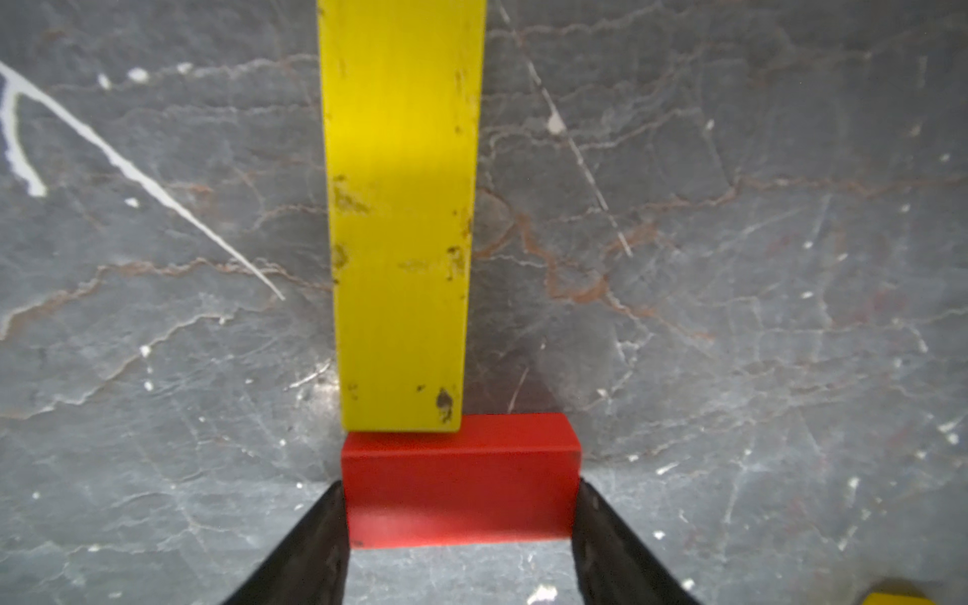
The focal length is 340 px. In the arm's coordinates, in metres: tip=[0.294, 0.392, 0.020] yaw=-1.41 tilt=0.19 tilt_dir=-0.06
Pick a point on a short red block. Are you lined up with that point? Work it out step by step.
Short red block: pixel (460, 482)
Going straight down, the gripper lands at: (471, 496)
Gap right in the image: about -0.003 m
Gap up in the image: about 0.014 m
Image right, in the arm's axes = (cos(yaw), sin(yaw)) = (cos(-1.41), sin(-1.41)) = (0.160, -0.987)
Image up, in the arm's axes = (-sin(yaw), cos(yaw)) = (0.987, 0.160)
Move = gap right * image right + gap up * image up = -0.003 * (0.160, -0.987) + 0.014 * (0.987, 0.160) = (0.013, 0.005) m
Goal = tip + move = (0.294, 0.392) + (0.013, 0.005) = (0.307, 0.397) m
Distance to move = sqrt(0.013^2 + 0.005^2) = 0.014 m
Lined up (within 0.02 m)? 0.014 < 0.02, so yes
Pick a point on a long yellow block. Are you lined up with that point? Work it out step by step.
Long yellow block: pixel (401, 210)
Going straight down, the gripper lands at: (471, 496)
Gap right in the image: about -0.014 m
Gap up in the image: about 0.073 m
Image right, in the arm's axes = (cos(yaw), sin(yaw)) = (cos(-1.41), sin(-1.41)) = (0.160, -0.987)
Image up, in the arm's axes = (-sin(yaw), cos(yaw)) = (0.987, 0.160)
Move = gap right * image right + gap up * image up = -0.014 * (0.160, -0.987) + 0.073 * (0.987, 0.160) = (0.070, 0.025) m
Goal = tip + move = (0.294, 0.392) + (0.070, 0.025) = (0.364, 0.417) m
Distance to move = sqrt(0.070^2 + 0.025^2) = 0.074 m
Lined up (within 0.02 m)? 0.074 >= 0.02, so no
